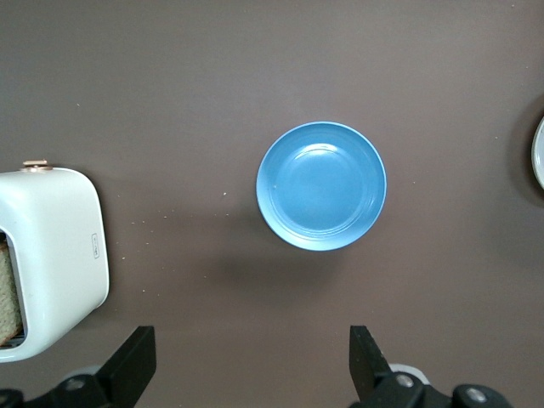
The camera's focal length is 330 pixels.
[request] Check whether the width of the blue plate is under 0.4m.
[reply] Yes
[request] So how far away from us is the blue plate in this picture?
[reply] Around 0.518m.
